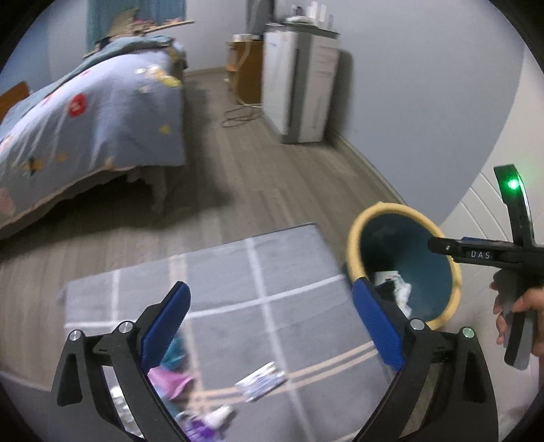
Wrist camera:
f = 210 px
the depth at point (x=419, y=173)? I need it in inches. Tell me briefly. About 22.5 in.
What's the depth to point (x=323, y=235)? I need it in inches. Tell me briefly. Looks like 25.8 in.
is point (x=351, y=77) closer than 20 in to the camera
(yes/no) no
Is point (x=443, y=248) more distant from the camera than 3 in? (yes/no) yes
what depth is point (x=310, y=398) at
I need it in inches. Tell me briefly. That's 7.8 in.
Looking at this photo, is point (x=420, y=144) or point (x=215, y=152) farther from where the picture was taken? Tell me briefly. Point (x=215, y=152) is more distant.
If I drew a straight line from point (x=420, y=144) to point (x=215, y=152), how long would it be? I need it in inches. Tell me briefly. Estimated: 33.7 in.
